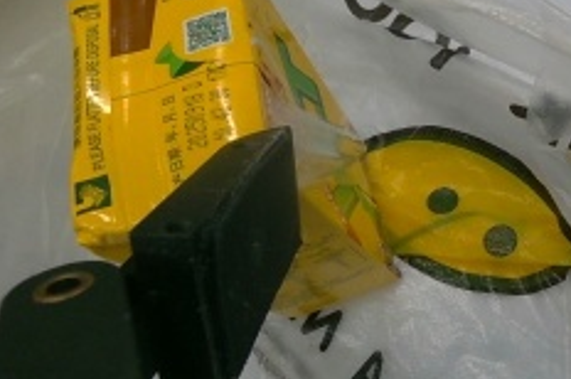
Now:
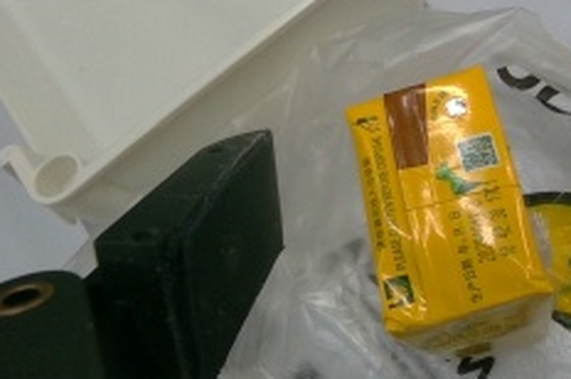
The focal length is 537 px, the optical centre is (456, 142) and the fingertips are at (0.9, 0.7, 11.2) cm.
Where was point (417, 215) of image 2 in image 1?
[123, 104]
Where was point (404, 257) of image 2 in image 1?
[103, 154]
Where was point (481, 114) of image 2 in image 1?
out of view
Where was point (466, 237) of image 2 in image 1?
[177, 123]
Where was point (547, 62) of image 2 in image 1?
out of view
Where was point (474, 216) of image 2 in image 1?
[191, 99]
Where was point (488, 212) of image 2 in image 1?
[208, 93]
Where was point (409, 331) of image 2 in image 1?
[106, 242]
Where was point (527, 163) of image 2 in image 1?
[383, 99]
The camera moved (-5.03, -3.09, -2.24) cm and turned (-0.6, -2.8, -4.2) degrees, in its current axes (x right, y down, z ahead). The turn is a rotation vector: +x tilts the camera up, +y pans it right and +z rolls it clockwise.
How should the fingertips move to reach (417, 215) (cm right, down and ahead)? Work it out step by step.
In image 1: (123, 104)
Lens distortion: small
With the camera's turn undone = (123, 104) rotated by (0.6, 2.8, 4.2) degrees = (162, 77)
Parallax in x = 162 − 417 = -255 px
Pixels from centre = 162 − 456 = -294 px
Depth = (focal length × move right − pixels from centre × move ahead) ÷ parallax = (537 × (-5.03) − (-294) × (-2.24)) ÷ (-255) = (-2701.11 − 658.56) ÷ (-255) = -3359.67 ÷ (-255) = 13.2 cm
Right of the camera = (x − centre x) × depth ÷ focal length = (417 − 456) × 13.2 ÷ 537 = -1.0 cm
Down from the camera = (y − centre y) × depth ÷ focal length = (215 − 142) × 13.2 ÷ 537 = 1.8 cm
Offset = (right, down, depth) − fingertips = (-1.0, 1.8, 13.2) − (0.9, 0.7, 11.2) = (-1.9, 1.1, 2.0) cm
If I closed now, would that point be between the fingertips? no
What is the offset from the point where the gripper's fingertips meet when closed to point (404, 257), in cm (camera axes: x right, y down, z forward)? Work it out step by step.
In image 1: (103, 154)
Lens distortion: small
With the camera's turn undone = (103, 154) rotated by (0.6, 2.8, 4.2) degrees = (140, 124)
Parallax in x = 140 − 404 = -264 px
Pixels from centre = 140 − 456 = -316 px
Depth = (focal length × move right − pixels from centre × move ahead) ÷ parallax = (537 × (-5.03) − (-316) × (-2.24)) ÷ (-264) = (-2701.11 − 707.84) ÷ (-264) = -3408.95 ÷ (-264) = 12.9 cm
Right of the camera = (x − centre x) × depth ÷ focal length = (404 − 456) × 12.9 ÷ 537 = -1.2 cm
Down from the camera = (y − centre y) × depth ÷ focal length = (257 − 142) × 12.9 ÷ 537 = 2.8 cm
Offset = (right, down, depth) − fingertips = (-1.2, 2.8, 12.9) − (0.9, 0.7, 11.2) = (-2.1, 2.1, 1.7) cm
If I closed now, would that point be between the fingertips? no
